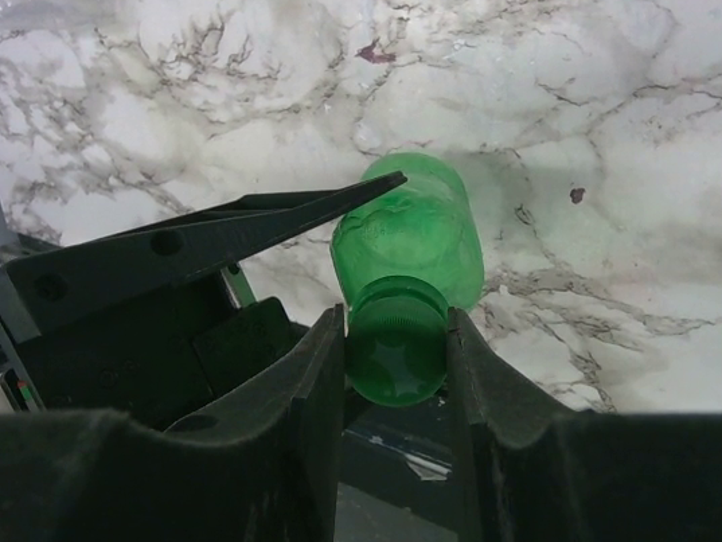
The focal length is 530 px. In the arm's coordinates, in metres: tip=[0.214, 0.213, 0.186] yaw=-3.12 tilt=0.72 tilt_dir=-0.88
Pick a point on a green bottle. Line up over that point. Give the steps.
Green bottle: pixel (406, 252)
Where the gripper would land: (403, 321)
Gap right in the image ≈ -0.018 m
Gap up in the image ≈ 0.008 m
Image right, in the arm's axes = (cos(yaw), sin(yaw)) = (cos(-3.12), sin(-3.12)) = (-1.000, -0.022)
Image up, in the arm's axes = (-sin(yaw), cos(yaw)) = (0.022, -1.000)
Move = gap right × image right + gap up × image up = -0.018 × (-1.000, -0.022) + 0.008 × (0.022, -1.000) = (0.018, -0.008) m
New position = tip + move = (0.214, 0.213) + (0.018, -0.008) = (0.232, 0.205) m
Length of the move = √(0.018² + (-0.008)²) = 0.01970 m
Lined up to begin with (within 0.02 m)? 0.01970 < 0.02, so yes
